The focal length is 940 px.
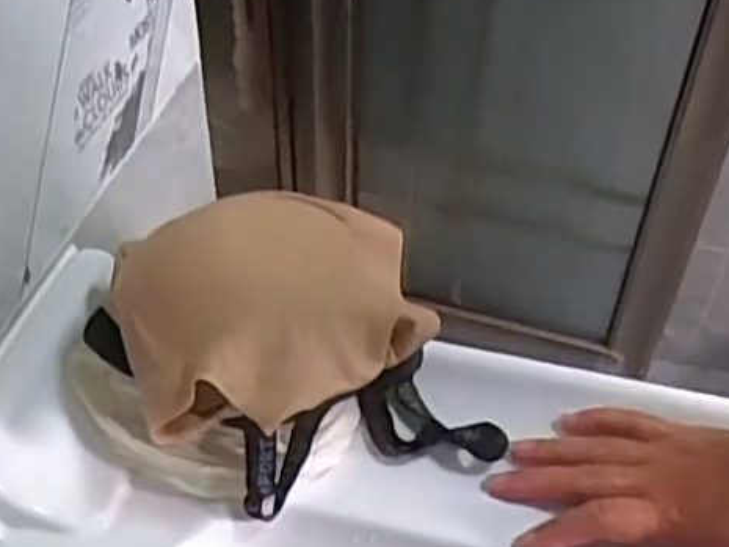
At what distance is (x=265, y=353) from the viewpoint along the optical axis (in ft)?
1.485

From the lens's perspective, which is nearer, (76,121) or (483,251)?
(76,121)

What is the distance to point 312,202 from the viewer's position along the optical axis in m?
0.533

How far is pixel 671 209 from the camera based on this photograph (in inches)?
56.89

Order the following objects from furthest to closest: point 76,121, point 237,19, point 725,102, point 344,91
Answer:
point 237,19, point 344,91, point 725,102, point 76,121

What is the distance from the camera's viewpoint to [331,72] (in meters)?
1.501

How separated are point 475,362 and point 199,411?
7.02 inches

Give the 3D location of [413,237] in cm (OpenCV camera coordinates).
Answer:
(7.9, -5.8, 157.5)

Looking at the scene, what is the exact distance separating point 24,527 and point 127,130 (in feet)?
0.945

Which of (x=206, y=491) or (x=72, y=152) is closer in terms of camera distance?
(x=206, y=491)

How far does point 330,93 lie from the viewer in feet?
5.069

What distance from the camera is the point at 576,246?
1.518 meters

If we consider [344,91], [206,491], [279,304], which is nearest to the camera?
[279,304]

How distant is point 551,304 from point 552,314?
0.076 feet

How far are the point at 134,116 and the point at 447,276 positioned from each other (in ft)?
3.353

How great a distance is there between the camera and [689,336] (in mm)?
1673

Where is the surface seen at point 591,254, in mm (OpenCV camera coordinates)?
(358, -28, 1523)

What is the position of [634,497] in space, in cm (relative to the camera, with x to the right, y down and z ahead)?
(14.1, 11.8, 49.3)

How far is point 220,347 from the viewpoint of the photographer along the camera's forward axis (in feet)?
1.489

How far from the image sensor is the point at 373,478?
0.531m

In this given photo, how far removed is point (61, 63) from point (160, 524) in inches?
10.83

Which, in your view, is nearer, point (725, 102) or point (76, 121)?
point (76, 121)

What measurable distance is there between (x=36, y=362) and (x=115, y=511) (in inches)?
4.04
